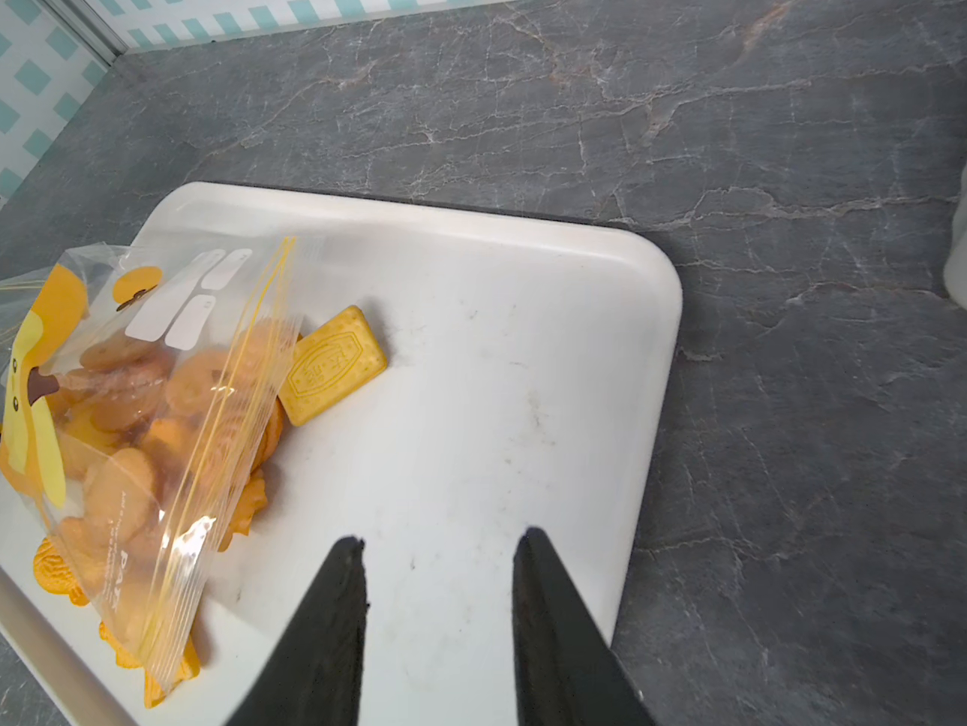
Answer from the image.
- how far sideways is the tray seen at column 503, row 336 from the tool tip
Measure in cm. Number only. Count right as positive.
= 3.2
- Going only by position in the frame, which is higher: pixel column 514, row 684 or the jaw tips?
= the jaw tips
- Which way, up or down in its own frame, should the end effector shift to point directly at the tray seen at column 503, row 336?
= down
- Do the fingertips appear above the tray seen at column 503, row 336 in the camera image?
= no
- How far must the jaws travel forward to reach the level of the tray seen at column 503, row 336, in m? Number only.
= 0.146
